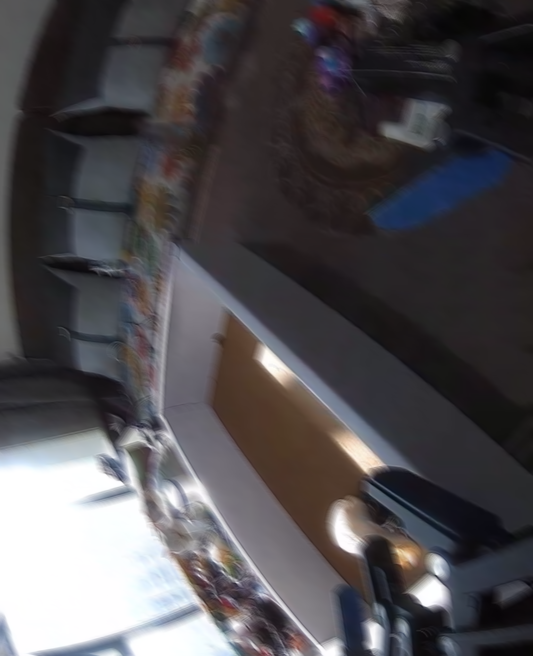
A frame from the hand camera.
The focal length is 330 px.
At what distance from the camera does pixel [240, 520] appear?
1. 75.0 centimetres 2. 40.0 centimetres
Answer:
2.
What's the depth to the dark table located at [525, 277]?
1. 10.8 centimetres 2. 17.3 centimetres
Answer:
2.
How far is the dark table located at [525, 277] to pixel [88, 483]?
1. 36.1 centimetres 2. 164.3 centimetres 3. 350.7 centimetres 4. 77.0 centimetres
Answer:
3.
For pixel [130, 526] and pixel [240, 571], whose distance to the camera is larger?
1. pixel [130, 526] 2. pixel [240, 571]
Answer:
1.
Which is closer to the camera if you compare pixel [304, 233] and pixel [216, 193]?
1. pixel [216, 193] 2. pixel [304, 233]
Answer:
2.
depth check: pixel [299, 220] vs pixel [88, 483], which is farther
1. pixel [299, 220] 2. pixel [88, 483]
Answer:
2.
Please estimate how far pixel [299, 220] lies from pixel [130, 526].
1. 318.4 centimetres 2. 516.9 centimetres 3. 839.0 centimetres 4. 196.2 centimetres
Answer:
1.
